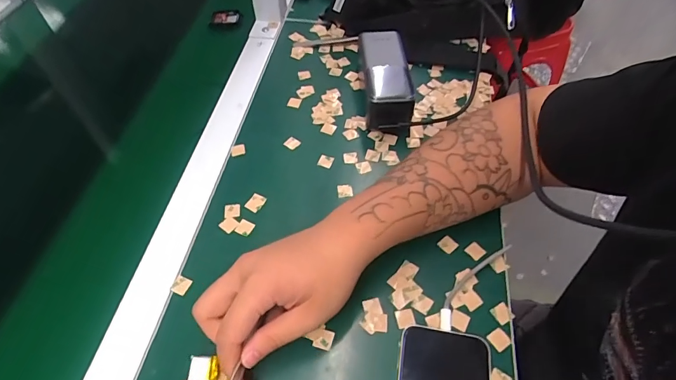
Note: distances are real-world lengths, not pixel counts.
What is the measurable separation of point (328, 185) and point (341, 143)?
0.062 metres

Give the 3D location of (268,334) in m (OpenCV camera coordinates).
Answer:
(-0.050, 0.103, 0.292)

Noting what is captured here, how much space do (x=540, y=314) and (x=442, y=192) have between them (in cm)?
26.7

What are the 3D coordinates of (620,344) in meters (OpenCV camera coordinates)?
(0.189, 0.104, 0.273)

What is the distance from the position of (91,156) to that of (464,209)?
116.4 centimetres

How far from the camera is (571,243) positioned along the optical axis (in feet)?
4.004

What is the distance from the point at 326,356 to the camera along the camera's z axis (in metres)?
0.335

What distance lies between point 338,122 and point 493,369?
308 mm

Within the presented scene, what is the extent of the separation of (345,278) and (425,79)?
35.8cm

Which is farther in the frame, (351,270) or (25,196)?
(25,196)

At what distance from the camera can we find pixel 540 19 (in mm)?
1064

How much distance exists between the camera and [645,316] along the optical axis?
248 mm

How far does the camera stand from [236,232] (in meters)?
0.404

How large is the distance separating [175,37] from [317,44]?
0.906m

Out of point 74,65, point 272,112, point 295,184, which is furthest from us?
point 74,65

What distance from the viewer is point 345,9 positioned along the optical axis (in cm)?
57.0

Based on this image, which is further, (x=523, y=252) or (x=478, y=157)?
(x=523, y=252)

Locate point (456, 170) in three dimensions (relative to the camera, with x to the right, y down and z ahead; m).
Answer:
(0.105, -0.017, 0.363)

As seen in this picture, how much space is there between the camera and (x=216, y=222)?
409mm

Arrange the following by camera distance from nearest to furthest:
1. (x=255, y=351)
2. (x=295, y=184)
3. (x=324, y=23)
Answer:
(x=255, y=351) → (x=295, y=184) → (x=324, y=23)

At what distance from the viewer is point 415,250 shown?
39.3 centimetres

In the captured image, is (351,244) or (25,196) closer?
(351,244)

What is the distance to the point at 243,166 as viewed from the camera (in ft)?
1.471
